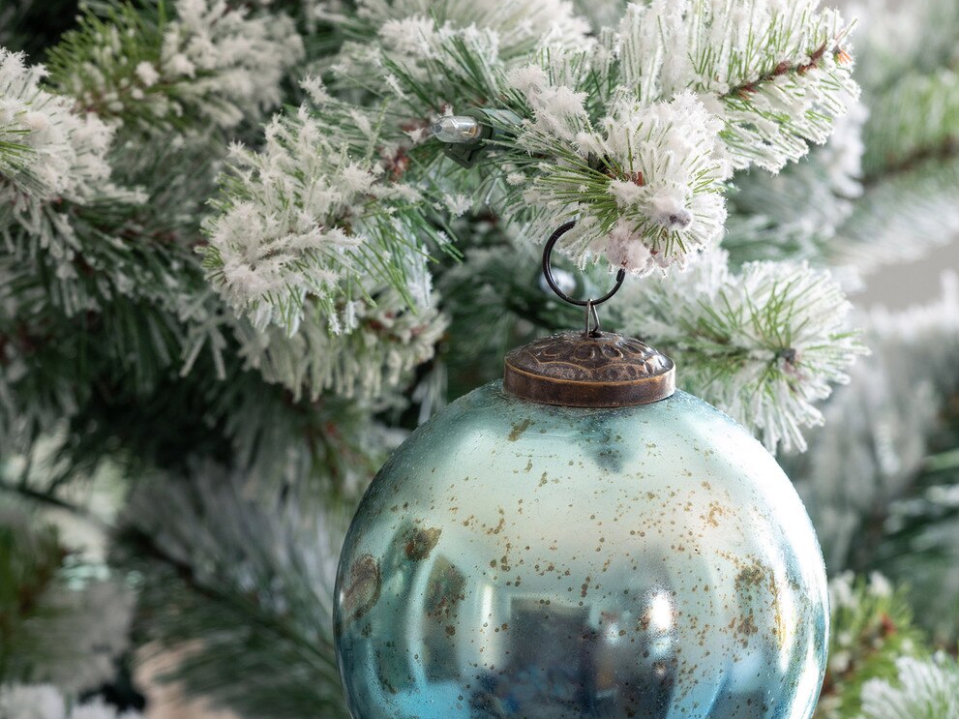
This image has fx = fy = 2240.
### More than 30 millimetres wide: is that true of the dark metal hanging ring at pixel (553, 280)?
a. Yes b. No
b

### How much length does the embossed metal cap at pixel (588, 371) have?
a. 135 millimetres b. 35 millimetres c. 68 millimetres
b

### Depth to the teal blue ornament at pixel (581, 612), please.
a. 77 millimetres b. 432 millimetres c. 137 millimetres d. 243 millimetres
b

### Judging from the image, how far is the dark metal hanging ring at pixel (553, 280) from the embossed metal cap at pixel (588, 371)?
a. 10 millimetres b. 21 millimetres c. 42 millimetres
c

